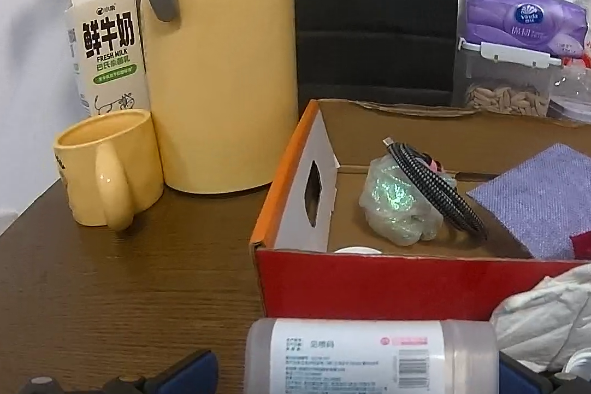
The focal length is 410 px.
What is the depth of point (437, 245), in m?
0.275
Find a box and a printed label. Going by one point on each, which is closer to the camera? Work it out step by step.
Box: at (303, 284), depth ≈ 16.3 cm
Printed label: at (343, 369), depth ≈ 12.2 cm
Comparison: 12.2 < 16.3
Closer to the camera: printed label
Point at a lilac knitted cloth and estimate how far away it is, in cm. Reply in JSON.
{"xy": [559, 193], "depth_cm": 24.8}
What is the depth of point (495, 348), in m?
0.124
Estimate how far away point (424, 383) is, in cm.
11.9
